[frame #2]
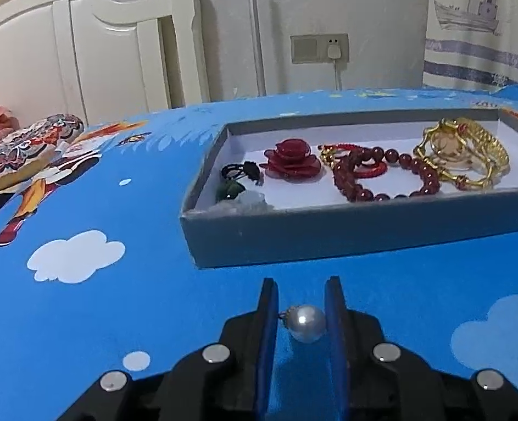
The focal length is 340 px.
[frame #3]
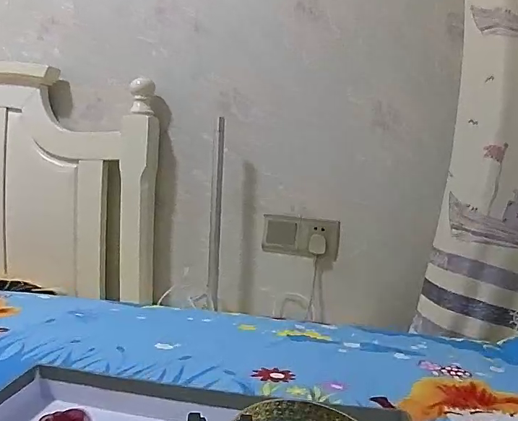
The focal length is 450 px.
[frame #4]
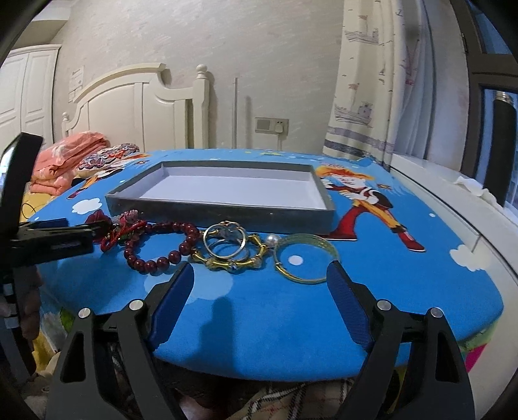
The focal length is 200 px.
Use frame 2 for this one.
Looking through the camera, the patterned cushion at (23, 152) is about 661 millimeters away.
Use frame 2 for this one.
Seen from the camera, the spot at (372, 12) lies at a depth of 861 millimeters.
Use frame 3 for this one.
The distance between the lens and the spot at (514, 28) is 661 millimeters.
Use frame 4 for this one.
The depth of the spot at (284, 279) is 156 millimeters.
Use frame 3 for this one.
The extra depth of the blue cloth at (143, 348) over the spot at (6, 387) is 178 millimeters.
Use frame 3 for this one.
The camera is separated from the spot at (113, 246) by 1078 millimeters.
